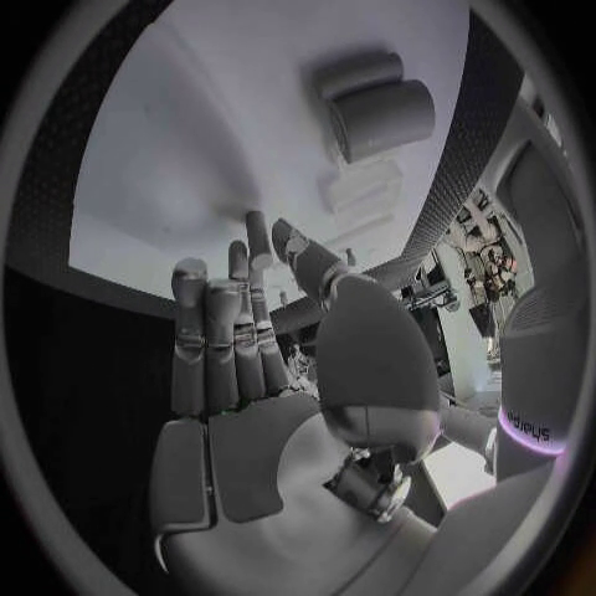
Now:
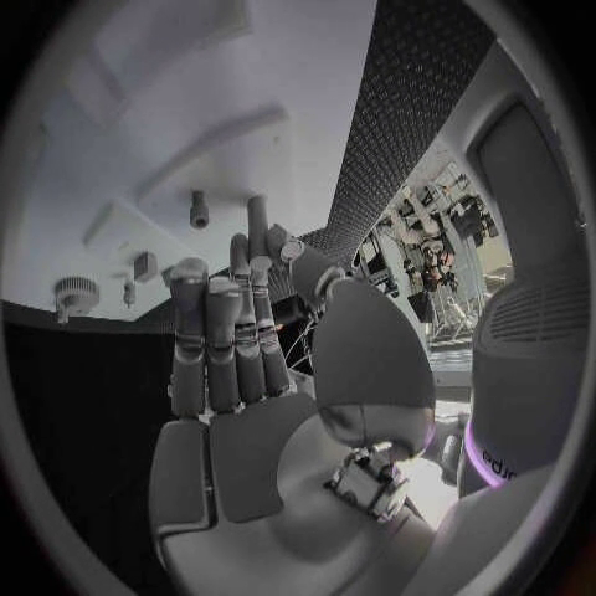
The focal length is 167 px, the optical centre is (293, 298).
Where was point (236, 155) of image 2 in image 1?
[368, 226]
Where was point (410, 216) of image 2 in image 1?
[468, 222]
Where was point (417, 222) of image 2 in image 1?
[476, 228]
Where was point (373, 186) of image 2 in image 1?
[433, 225]
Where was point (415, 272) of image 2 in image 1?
[476, 282]
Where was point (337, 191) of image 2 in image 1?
[410, 232]
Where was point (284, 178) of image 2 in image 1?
[385, 232]
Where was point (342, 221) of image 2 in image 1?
[411, 248]
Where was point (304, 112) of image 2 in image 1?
[401, 204]
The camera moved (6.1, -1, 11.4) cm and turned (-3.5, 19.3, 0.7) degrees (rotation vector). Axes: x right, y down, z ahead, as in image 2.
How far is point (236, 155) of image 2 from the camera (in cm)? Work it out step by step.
Same point in image 1: (368, 226)
Lens distortion: too large to triangulate
Depth: about 8.8 cm
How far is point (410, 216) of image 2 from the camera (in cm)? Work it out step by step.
Same point in image 1: (468, 222)
Lens distortion: too large to triangulate
Depth: about 198.3 cm
